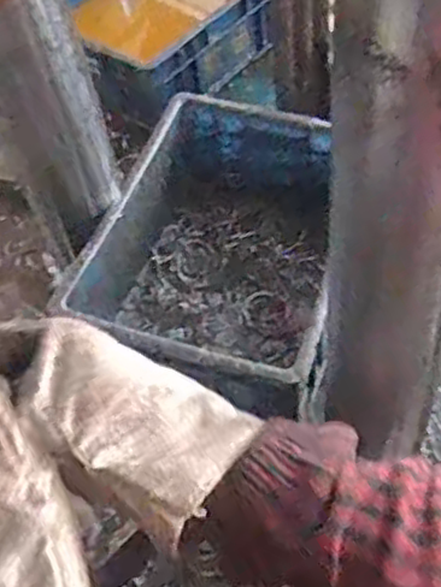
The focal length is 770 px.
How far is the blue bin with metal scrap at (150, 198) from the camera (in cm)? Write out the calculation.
Edges: (322, 120), (192, 377)
True size ~ 33.2 cm
Size in pixels = sqrt((322 - 192)**2 + (377 - 120)**2) = 288 px
Depth = focal length * true size / size in pixels = 770 * 33.2 / 288 = 88.8 cm
